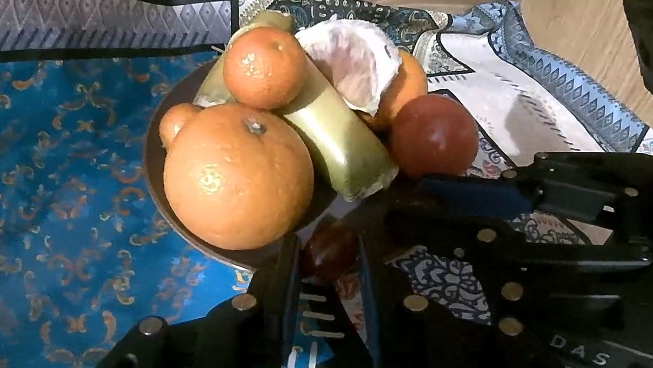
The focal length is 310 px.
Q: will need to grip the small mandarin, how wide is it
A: around 3.5 centimeters
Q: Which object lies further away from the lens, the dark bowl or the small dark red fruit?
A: the dark bowl
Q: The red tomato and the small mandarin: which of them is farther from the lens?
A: the red tomato
